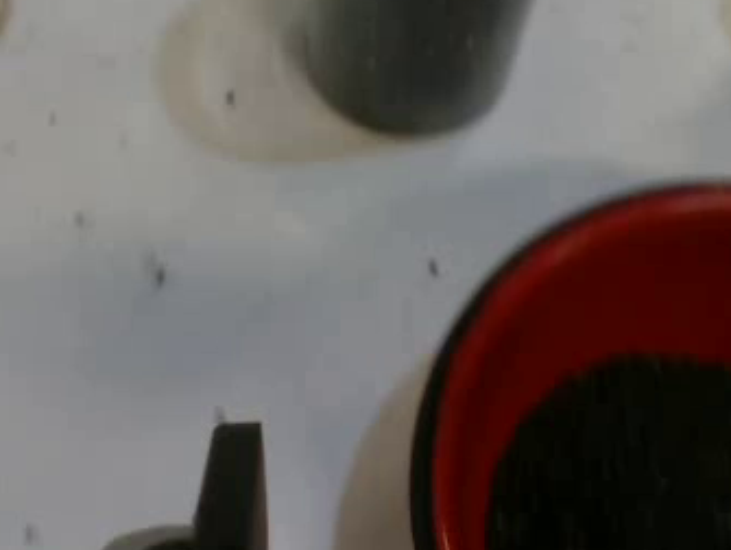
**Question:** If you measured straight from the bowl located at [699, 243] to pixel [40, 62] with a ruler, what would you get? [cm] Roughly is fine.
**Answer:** around 20 centimeters

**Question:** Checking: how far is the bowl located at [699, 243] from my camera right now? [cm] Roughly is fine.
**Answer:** around 33 centimeters

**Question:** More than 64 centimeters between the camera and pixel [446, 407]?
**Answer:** no

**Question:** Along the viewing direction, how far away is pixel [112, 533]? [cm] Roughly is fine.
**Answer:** around 34 centimeters

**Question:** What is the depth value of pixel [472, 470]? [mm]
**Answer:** around 318 millimeters

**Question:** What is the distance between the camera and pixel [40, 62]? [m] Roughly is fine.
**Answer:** around 0.39 meters

